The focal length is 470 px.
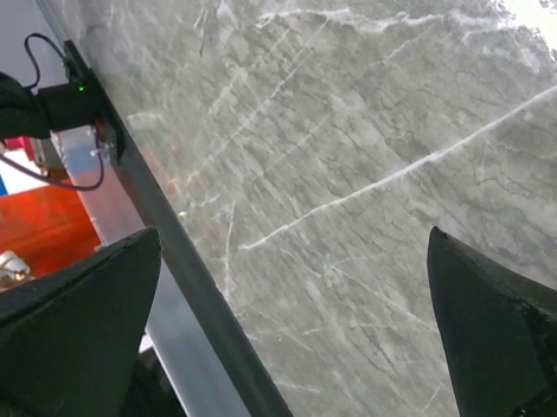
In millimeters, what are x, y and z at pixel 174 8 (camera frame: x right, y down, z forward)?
(-79, -152, 350)

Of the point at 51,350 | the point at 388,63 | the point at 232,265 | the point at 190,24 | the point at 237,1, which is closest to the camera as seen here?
the point at 51,350

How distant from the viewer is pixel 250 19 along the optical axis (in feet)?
0.879

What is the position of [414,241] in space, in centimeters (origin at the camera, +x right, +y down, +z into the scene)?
(6.4, 1.5, 21.8)

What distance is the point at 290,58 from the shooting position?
249mm

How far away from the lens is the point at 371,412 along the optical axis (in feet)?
1.023

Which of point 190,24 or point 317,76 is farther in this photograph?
point 190,24

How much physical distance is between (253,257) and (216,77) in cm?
14.8

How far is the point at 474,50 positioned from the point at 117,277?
136mm

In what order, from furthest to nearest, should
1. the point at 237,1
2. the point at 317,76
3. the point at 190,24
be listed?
the point at 190,24, the point at 237,1, the point at 317,76

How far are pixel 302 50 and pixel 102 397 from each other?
0.185 meters

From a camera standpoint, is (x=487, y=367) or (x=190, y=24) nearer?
(x=487, y=367)

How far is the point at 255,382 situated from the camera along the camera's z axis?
0.493 meters

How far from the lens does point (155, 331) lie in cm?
90.4

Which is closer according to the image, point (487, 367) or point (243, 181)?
point (487, 367)

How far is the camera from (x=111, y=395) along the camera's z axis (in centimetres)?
12.0

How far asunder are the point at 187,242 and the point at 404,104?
37.3 centimetres

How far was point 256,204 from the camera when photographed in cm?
34.8

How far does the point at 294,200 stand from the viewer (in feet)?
0.982

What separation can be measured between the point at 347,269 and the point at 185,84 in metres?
0.211

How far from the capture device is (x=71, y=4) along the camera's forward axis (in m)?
0.608

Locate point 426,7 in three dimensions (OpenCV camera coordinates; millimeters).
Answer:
(55, -75, 167)
